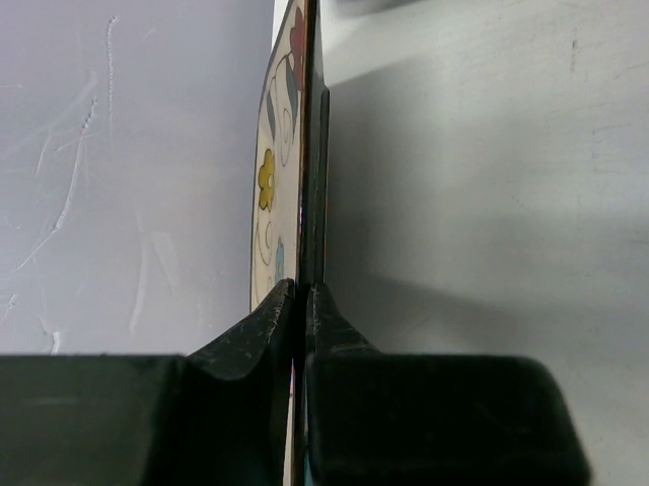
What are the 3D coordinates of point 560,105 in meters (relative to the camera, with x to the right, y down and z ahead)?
(0.100, -0.058, 0.162)

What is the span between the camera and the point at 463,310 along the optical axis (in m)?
0.194

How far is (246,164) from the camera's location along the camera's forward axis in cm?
37.1

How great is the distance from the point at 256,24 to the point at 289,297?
33.0cm

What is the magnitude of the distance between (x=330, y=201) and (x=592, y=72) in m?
0.157

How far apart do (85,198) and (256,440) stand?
0.933 ft

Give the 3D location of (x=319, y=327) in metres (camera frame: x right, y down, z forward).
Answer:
(0.001, 0.020, 0.096)

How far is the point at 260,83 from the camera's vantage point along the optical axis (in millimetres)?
373

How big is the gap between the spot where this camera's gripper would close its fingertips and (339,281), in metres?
0.115

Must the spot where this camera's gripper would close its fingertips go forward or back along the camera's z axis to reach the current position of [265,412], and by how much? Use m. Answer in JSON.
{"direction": "back", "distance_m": 0.082}

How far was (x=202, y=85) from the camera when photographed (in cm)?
33.7

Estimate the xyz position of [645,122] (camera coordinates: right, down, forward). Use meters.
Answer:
(0.117, -0.045, 0.141)

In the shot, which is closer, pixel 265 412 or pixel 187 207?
pixel 265 412

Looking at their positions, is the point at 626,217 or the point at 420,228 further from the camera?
the point at 420,228

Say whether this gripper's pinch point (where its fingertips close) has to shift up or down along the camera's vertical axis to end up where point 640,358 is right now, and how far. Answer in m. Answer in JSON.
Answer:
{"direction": "down", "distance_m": 0.024}

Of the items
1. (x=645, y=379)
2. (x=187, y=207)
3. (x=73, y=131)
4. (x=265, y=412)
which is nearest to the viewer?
(x=265, y=412)

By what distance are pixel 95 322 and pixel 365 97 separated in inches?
9.99

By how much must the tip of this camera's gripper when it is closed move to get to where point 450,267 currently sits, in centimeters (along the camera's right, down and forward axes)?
(7.3, -0.6, 5.1)

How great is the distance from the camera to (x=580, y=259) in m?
0.156

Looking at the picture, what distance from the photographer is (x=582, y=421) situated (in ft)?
0.507

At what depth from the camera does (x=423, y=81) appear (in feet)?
0.700

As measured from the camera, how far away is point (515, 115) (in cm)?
17.6

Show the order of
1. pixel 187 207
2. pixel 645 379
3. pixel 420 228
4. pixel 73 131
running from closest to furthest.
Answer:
pixel 645 379, pixel 420 228, pixel 73 131, pixel 187 207

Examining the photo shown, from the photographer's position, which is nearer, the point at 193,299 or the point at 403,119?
the point at 403,119

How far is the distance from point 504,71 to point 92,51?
27.5cm

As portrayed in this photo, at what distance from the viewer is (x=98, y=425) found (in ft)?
0.100

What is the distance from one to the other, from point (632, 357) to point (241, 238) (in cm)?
30.1
